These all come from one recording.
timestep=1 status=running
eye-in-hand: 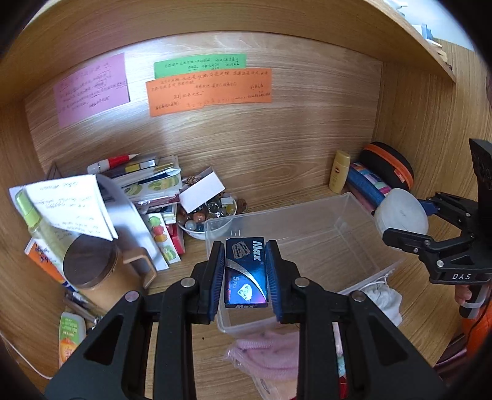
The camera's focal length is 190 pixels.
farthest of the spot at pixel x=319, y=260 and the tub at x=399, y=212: the spot at pixel x=319, y=260
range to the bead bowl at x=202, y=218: 29 cm
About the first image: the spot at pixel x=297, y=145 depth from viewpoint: 38 cm
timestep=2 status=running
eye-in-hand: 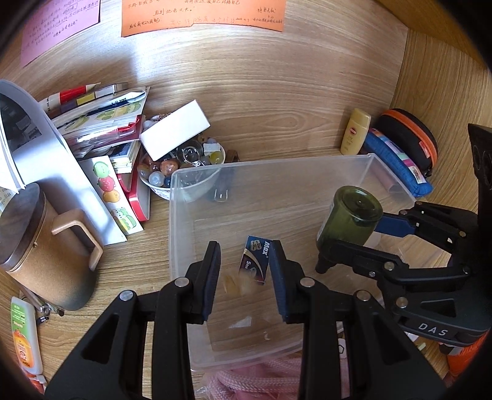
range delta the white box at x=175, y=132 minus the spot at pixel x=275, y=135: -13 cm
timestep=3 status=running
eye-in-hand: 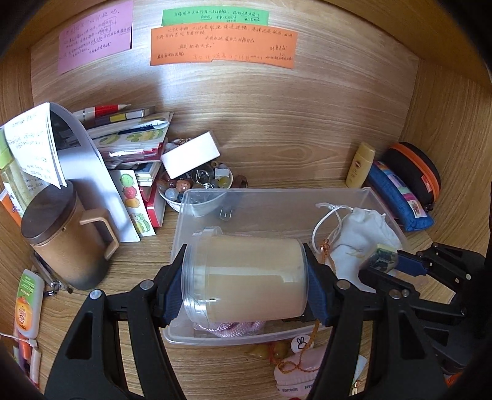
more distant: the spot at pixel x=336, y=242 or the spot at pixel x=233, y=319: the spot at pixel x=336, y=242
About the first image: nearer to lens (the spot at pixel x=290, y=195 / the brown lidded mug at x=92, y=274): the brown lidded mug at x=92, y=274
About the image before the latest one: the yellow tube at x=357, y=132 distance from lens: 30 cm
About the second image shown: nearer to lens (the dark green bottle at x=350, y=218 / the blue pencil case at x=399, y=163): the dark green bottle
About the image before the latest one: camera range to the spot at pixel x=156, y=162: 19 cm
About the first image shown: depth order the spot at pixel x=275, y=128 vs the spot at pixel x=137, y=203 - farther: the spot at pixel x=275, y=128
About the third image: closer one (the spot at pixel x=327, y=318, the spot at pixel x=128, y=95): the spot at pixel x=327, y=318
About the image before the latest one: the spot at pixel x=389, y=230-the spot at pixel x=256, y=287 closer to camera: the spot at pixel x=389, y=230
